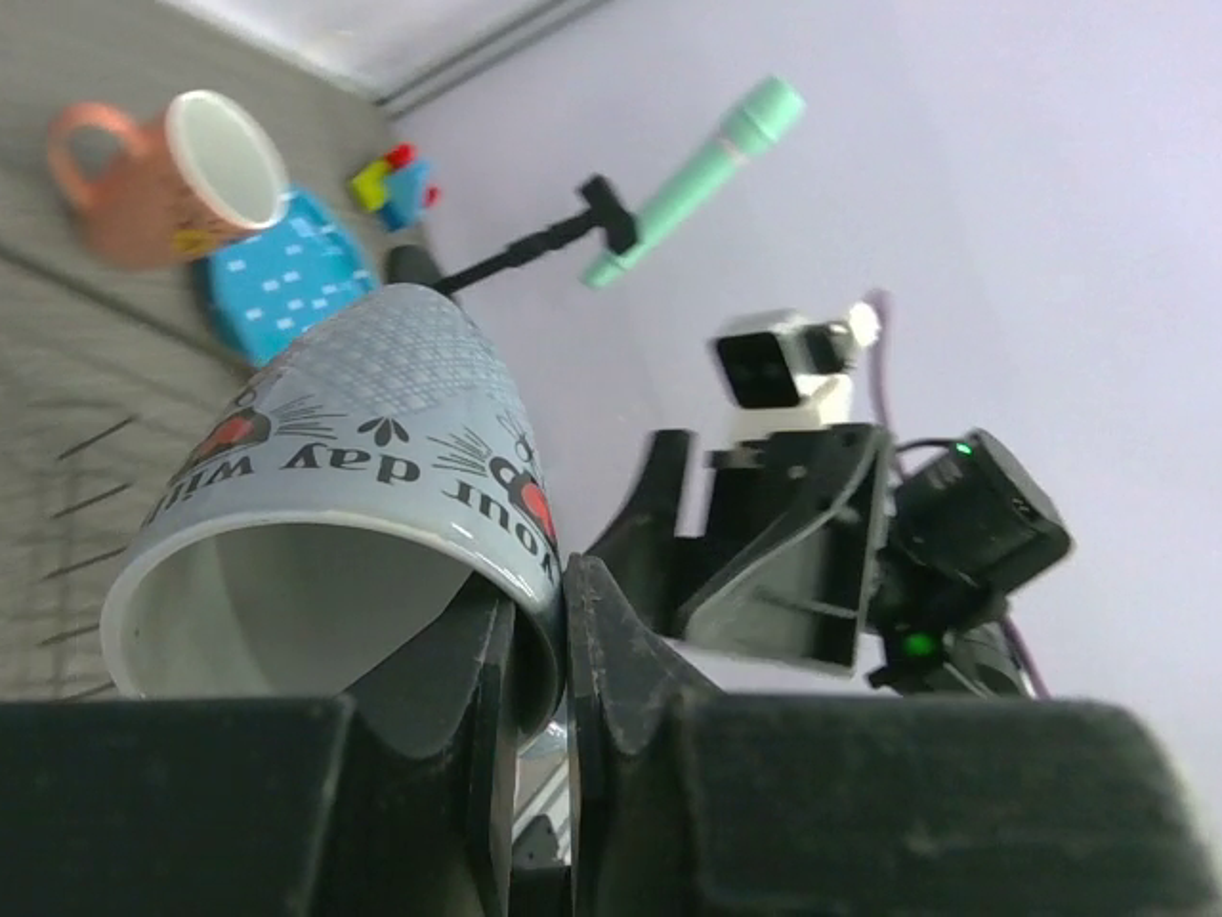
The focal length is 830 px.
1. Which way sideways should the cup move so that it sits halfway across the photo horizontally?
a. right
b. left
a. right
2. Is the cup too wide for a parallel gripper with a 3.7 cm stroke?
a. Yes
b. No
a. Yes
